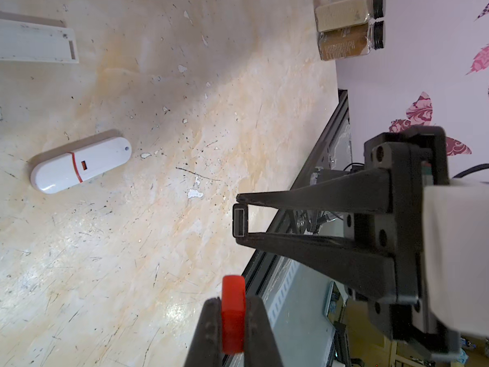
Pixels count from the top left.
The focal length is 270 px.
jaw alignment to the small red cap near column 234, row 301: 0.2 cm right; 0.8 cm up
